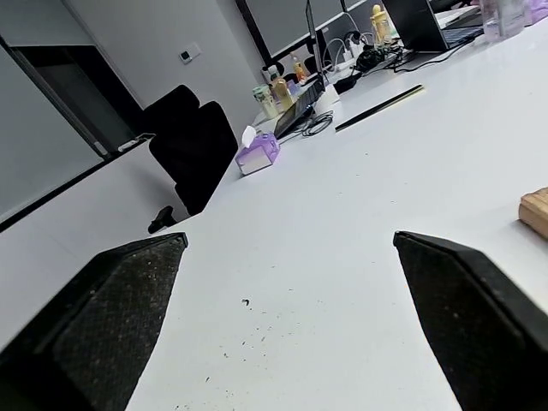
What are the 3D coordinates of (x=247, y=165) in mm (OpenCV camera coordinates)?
(-94, -157, 724)

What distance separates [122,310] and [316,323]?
210mm

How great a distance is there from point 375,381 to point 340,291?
0.090 m

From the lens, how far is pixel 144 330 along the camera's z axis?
2.79 inches

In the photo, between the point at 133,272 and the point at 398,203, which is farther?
the point at 398,203

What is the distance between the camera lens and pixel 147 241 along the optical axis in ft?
0.270

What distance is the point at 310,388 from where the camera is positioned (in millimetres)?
200

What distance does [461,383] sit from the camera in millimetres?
62

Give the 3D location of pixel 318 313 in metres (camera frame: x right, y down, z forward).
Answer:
(0.036, 0.090, 0.253)

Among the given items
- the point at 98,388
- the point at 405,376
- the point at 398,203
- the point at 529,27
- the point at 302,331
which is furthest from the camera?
the point at 529,27

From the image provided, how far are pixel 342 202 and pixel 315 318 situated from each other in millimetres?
200

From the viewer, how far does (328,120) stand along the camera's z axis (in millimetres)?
791

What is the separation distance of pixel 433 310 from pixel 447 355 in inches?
0.44

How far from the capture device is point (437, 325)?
7.0cm

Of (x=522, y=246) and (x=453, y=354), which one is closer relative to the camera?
(x=453, y=354)

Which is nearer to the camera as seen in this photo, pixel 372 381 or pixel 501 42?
pixel 372 381

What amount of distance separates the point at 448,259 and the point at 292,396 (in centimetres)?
18.7

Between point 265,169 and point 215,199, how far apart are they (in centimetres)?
16.1

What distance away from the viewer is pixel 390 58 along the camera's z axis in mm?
1015

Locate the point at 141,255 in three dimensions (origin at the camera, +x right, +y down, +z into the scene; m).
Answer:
(-0.039, 0.009, 0.072)

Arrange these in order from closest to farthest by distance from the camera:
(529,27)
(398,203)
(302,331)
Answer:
(302,331)
(398,203)
(529,27)

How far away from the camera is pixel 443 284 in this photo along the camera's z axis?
2.67 inches

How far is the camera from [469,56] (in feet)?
2.090
